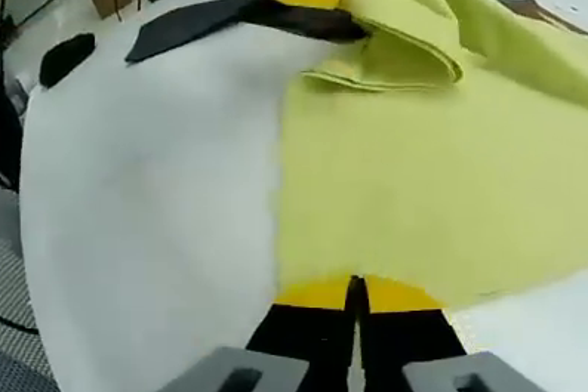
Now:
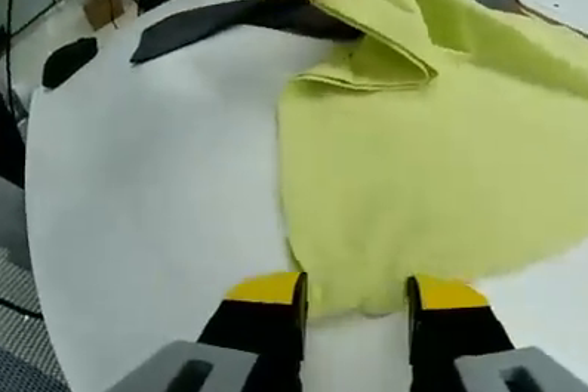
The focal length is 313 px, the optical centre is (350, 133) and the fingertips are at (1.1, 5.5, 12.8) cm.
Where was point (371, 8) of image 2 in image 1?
[395, 6]
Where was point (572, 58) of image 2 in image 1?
out of view
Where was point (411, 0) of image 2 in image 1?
out of view
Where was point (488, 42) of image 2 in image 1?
[509, 47]
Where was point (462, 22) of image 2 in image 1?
[485, 25]
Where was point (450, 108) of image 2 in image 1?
[467, 116]
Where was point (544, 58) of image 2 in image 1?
[565, 68]
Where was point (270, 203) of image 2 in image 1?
[270, 208]
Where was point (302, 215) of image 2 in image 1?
[303, 222]
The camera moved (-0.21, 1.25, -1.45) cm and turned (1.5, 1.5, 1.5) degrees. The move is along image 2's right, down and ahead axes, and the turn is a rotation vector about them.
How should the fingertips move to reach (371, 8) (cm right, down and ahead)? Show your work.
Same point in image 1: (395, 6)
Lens distortion: too large to triangulate
Depth: about 19.7 cm
Right of the camera: about 1.3 cm
Down from the camera: about -8.4 cm
Offset = (right, down, depth) - fingertips = (1.3, -8.4, 19.7) - (1.1, 5.5, 12.8) = (0.2, -13.9, 6.9) cm
Would closing now pinch that exact spot? no
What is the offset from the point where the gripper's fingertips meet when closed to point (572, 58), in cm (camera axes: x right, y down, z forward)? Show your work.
Same point in image 1: out of view, so can't triangulate
Depth: about 19.2 cm
Right of the camera: about 17.0 cm
Down from the camera: about -5.8 cm
Offset = (right, down, depth) - fingertips = (17.0, -5.8, 19.2) - (1.1, 5.5, 12.8) = (15.9, -11.3, 6.4) cm
Would closing now pinch that exact spot? no
